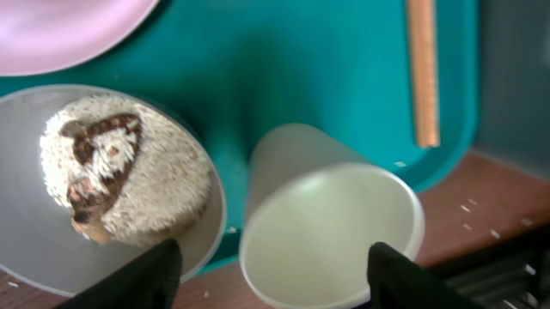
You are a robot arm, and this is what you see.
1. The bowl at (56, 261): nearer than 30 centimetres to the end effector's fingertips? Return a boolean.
True
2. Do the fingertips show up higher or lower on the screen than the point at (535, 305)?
Higher
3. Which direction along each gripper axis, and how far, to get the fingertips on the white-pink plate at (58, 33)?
10.1 centimetres left; 6.7 centimetres up; 7.1 centimetres forward
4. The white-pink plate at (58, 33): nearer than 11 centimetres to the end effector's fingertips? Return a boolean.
False
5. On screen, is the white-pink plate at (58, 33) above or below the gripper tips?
Above
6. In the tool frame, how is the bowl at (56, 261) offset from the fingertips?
12.4 centimetres left; 5.1 centimetres down; 4.3 centimetres forward
